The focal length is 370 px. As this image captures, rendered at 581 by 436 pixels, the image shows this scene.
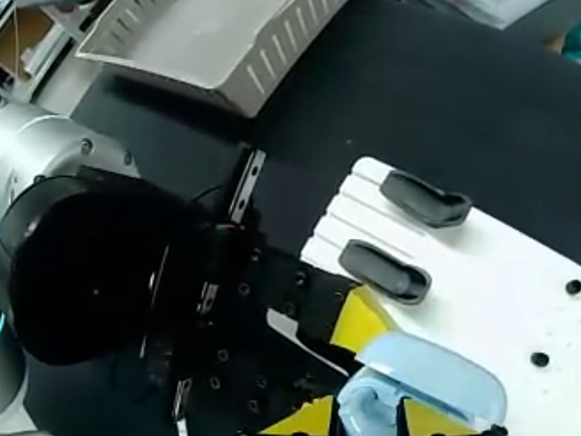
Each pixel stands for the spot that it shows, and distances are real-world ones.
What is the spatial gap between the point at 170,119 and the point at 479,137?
33.7cm

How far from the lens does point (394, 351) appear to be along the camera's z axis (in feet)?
0.315

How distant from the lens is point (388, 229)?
28.1 centimetres

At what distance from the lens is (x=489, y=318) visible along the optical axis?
234 millimetres

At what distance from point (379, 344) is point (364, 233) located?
0.628ft

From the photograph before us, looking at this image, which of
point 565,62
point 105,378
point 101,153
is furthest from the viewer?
point 105,378

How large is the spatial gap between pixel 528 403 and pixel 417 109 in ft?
0.870

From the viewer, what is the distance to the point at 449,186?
0.925ft

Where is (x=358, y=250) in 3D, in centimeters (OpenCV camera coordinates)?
(4.8, 2.3, 25.7)

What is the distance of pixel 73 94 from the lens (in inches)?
75.96

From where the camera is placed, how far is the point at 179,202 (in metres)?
0.164

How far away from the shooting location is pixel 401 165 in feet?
0.993

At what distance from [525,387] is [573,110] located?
0.251 meters

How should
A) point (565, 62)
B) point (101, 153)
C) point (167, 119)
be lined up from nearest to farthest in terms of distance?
point (101, 153) → point (565, 62) → point (167, 119)

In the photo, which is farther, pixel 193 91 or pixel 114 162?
pixel 193 91

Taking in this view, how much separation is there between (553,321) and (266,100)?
1.098 ft

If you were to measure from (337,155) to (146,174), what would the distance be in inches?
8.83

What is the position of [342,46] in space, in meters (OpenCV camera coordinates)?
(0.048, -0.184, 0.369)

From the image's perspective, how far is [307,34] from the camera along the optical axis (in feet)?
1.215

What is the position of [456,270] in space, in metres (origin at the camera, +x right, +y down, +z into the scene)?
(0.121, 0.038, 0.253)

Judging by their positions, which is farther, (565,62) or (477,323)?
(565,62)

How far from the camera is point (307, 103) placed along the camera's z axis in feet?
1.176

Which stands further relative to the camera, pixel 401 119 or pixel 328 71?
pixel 328 71
